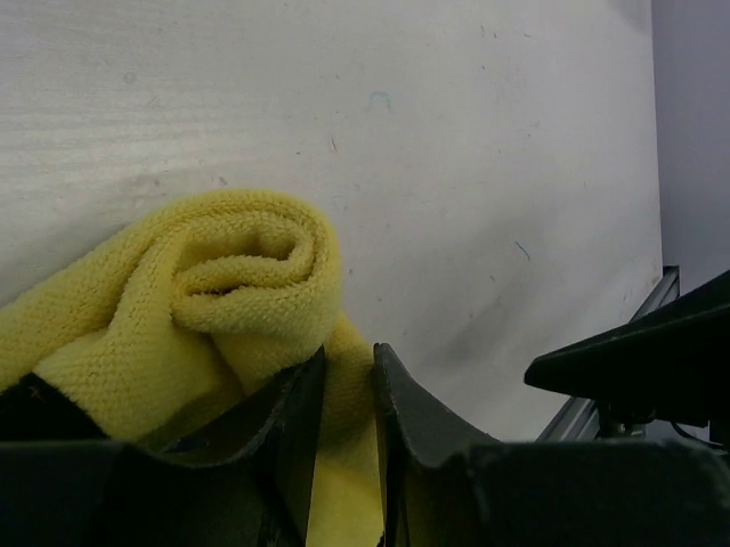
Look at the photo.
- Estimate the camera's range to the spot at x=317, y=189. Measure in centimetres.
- 16.5 centimetres
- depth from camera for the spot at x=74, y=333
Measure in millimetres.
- 95 millimetres
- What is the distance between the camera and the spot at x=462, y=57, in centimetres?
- 23.7 centimetres
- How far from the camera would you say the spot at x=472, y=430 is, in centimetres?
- 7.9 centimetres
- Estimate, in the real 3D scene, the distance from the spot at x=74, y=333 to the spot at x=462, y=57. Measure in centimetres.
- 22.3 centimetres
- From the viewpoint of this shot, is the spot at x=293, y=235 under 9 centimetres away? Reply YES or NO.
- NO
